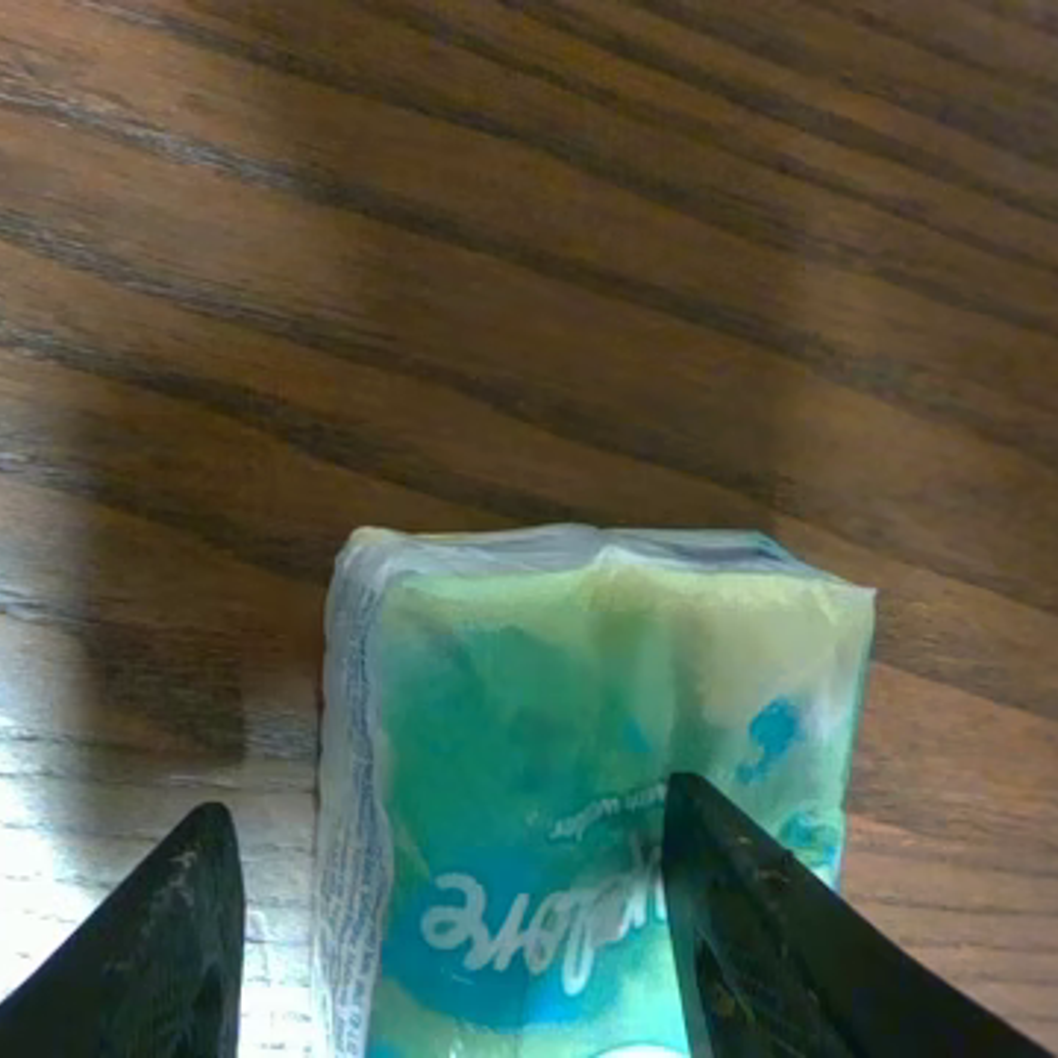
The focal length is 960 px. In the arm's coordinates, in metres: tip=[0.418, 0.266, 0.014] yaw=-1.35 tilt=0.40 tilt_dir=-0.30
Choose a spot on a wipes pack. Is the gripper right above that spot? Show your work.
Wipes pack: at (568, 659)
Where the gripper would land: (418, 874)
Gap right in the picture ≈ 0.011 m
Gap up in the picture ≈ 0.024 m
Picture right, in the arm's axes = (cos(yaw), sin(yaw)) = (cos(-1.35), sin(-1.35)) = (0.219, -0.976)
Picture up, in the arm's axes = (-sin(yaw), cos(yaw)) = (0.976, 0.219)
Move = gap right × picture right + gap up × picture up = 0.011 × (0.219, -0.976) + 0.024 × (0.976, 0.219) = (0.026, -0.005) m
Goal = tip + move = (0.418, 0.266) + (0.026, -0.005) = (0.444, 0.261) m
Distance to move = √(0.026² + (-0.005)²) = 0.026 m
Lined up (within 0.02 m)? 0.026 ≥ 0.02, so no
